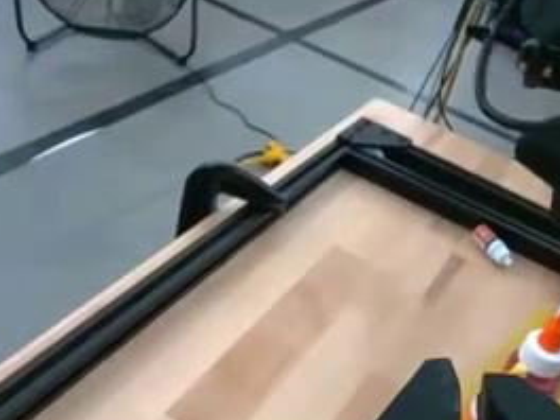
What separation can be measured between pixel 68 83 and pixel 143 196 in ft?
2.11

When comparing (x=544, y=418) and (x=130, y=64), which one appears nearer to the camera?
(x=544, y=418)

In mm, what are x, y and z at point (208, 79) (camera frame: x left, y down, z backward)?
(245, -474, -2685)

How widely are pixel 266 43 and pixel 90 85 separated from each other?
0.85m

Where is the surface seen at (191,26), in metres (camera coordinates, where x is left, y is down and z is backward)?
(0.329, -0.719, -2.914)

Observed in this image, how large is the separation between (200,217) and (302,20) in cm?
290.7

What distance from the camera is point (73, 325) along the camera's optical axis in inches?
17.65

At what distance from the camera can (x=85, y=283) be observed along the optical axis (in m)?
1.74

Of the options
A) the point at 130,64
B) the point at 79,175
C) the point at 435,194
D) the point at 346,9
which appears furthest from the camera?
the point at 346,9

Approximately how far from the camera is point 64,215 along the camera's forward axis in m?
1.93

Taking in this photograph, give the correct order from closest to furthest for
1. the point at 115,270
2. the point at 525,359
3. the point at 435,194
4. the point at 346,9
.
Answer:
the point at 525,359 < the point at 435,194 < the point at 115,270 < the point at 346,9

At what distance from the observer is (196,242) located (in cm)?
53.7

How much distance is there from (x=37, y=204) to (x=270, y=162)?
0.70 meters

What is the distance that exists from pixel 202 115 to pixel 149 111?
0.17 meters

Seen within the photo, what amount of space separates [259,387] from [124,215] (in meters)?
1.58

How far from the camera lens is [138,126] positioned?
235.7 centimetres

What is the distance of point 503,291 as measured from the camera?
57.2 cm

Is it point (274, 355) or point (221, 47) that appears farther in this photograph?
point (221, 47)

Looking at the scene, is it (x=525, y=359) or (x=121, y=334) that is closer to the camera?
(x=525, y=359)

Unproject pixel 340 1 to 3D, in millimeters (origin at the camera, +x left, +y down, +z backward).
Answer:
(-327, -1075, -3667)

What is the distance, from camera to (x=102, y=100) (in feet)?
7.99

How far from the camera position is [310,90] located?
9.144ft

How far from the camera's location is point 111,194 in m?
2.04
